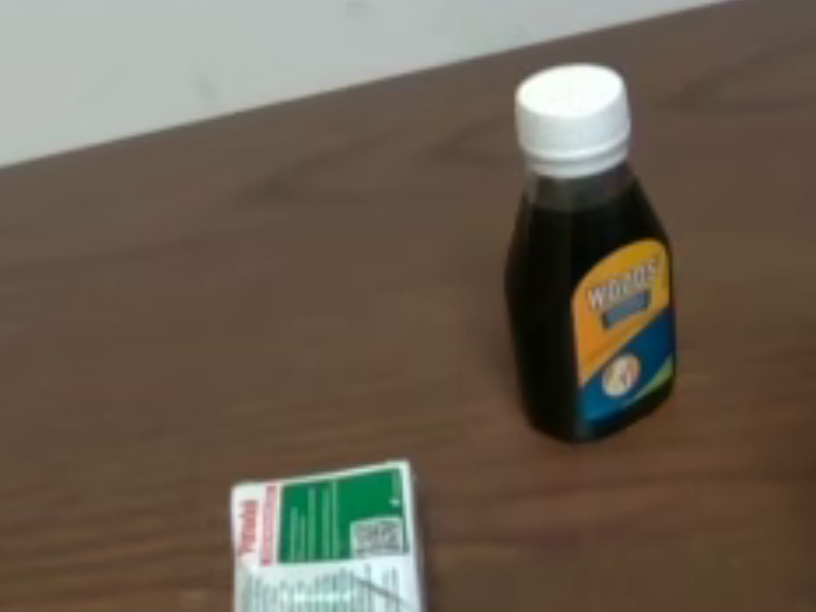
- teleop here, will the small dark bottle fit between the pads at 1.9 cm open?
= No
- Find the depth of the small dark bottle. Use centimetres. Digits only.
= 31.5
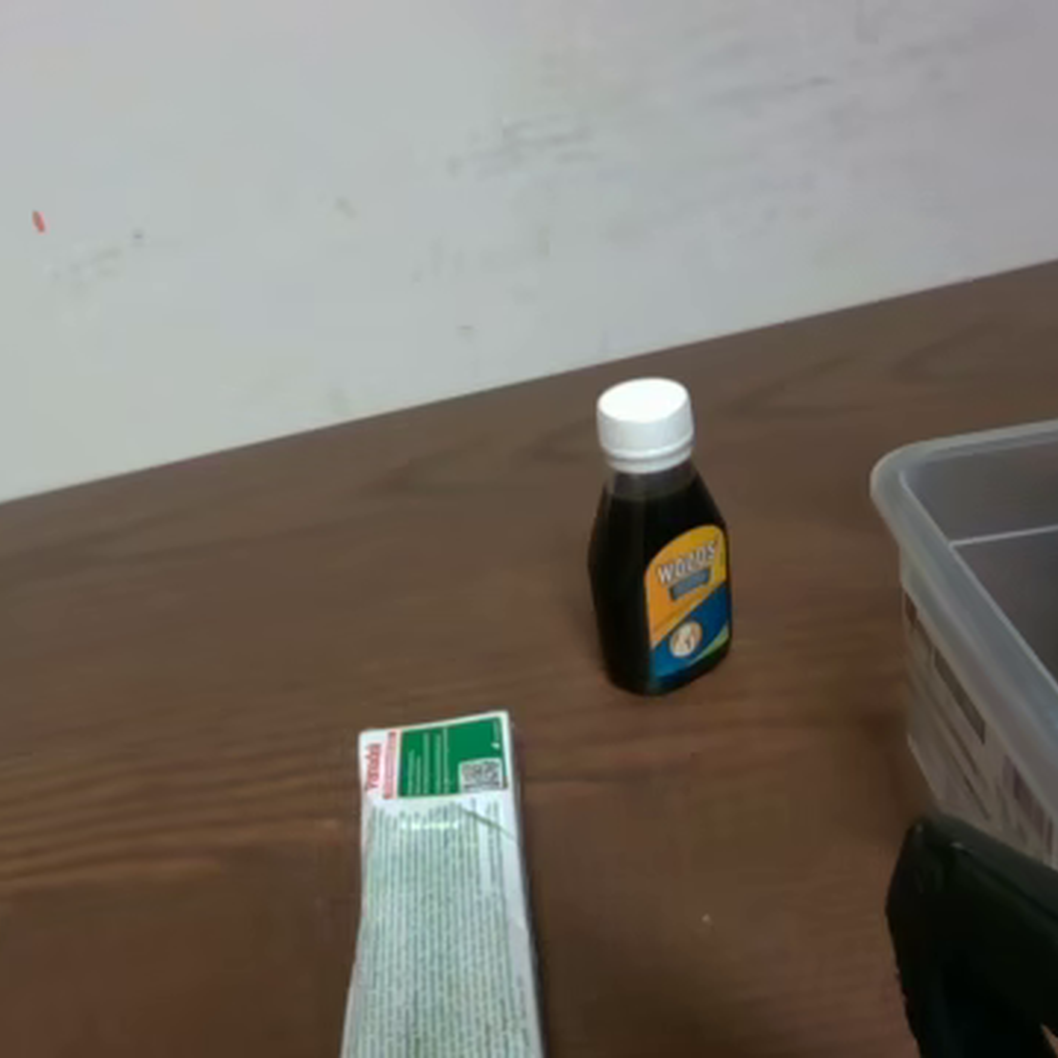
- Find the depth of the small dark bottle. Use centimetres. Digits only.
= 31.5
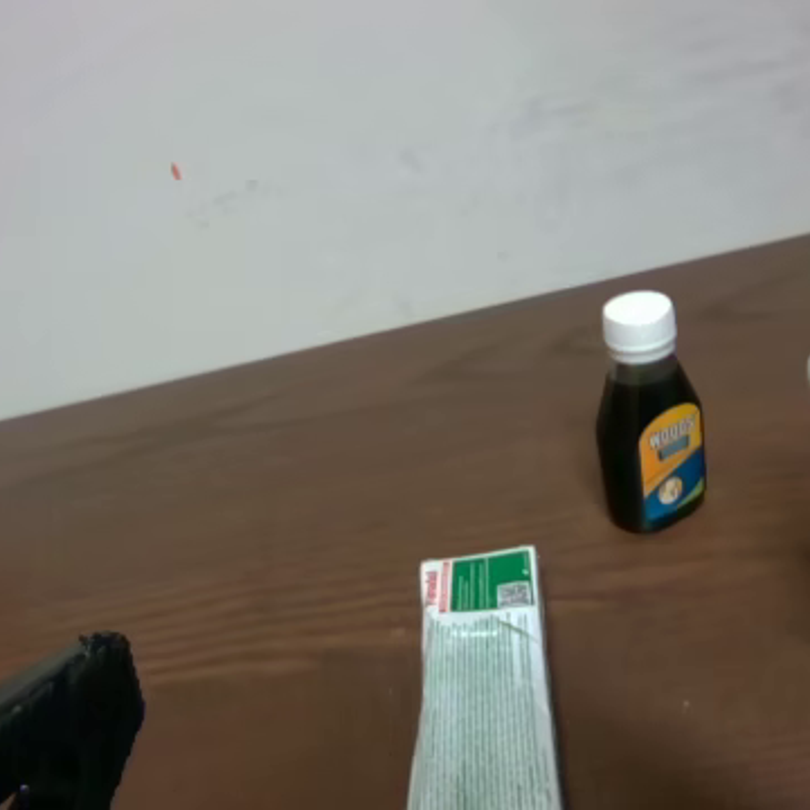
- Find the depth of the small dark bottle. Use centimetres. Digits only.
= 31.8
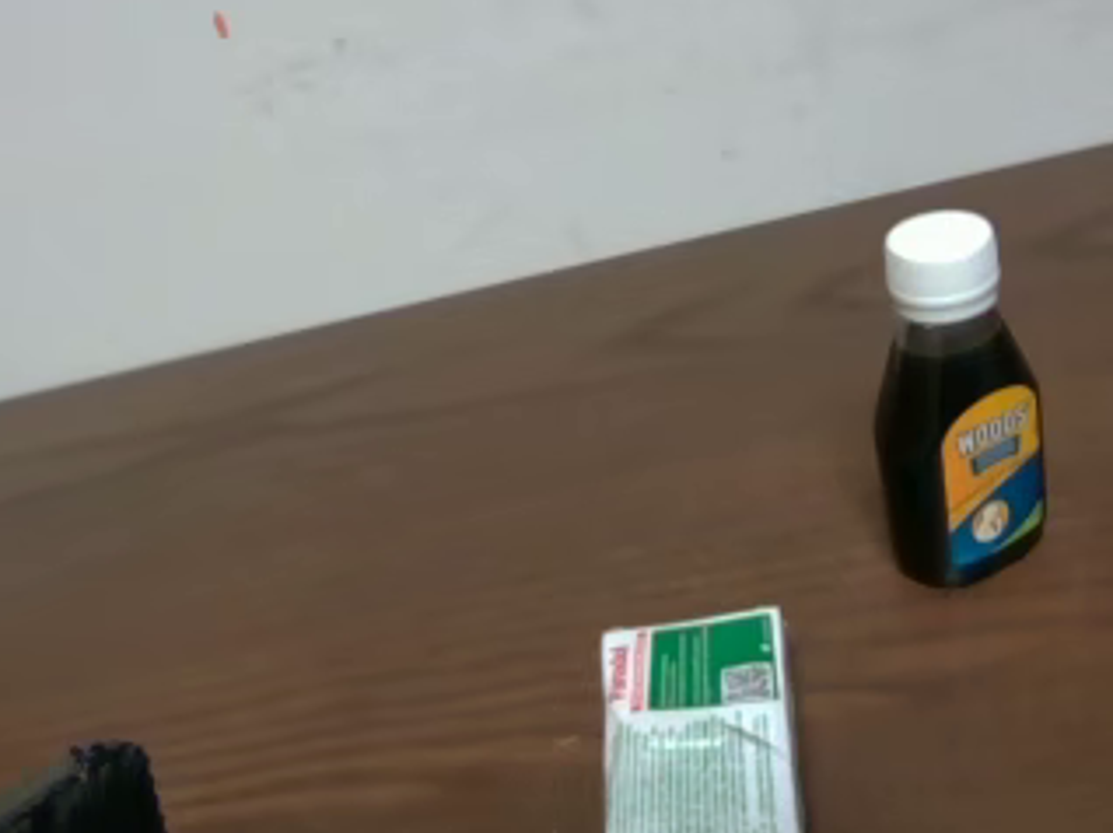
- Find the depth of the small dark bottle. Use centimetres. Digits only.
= 31.8
